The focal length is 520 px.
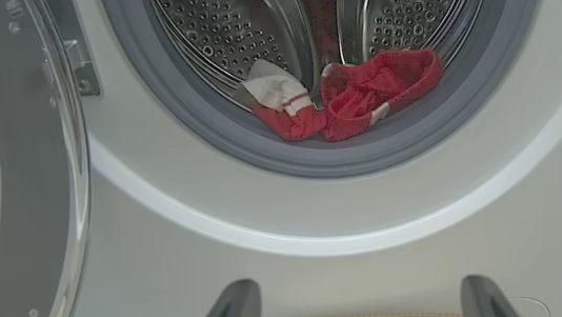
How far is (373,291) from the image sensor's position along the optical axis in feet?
1.710

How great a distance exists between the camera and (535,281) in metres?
0.517

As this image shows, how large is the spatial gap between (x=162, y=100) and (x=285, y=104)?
0.358 ft

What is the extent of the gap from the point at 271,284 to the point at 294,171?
0.409 ft

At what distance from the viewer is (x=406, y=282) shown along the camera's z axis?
0.516m

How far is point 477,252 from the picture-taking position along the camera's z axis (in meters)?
0.494

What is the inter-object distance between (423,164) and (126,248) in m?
0.284

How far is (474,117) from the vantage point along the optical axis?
437 millimetres

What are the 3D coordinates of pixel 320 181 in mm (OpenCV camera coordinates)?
(37, 21, 474)

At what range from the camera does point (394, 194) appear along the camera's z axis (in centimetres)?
47.3

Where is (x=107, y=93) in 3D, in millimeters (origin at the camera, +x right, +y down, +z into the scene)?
(-133, -49, 434)

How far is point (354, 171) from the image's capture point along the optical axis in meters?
0.466

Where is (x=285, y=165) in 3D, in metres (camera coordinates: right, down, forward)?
(0.005, 0.007, 0.464)

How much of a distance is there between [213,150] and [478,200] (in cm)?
24.5

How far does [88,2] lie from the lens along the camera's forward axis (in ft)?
1.330

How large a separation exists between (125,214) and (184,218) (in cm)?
5.0

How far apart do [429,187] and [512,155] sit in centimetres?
7.9

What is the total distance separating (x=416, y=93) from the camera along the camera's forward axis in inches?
18.00
